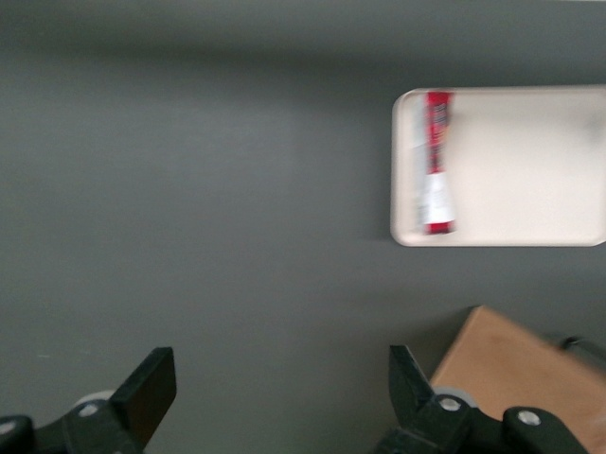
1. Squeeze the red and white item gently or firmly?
Gently
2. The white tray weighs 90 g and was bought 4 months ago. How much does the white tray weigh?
The white tray weighs 90 g.
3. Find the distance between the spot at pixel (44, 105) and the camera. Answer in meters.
0.652
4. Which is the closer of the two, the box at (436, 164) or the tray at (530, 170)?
box
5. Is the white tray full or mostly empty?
Mostly empty
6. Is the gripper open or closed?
The gripper is open.
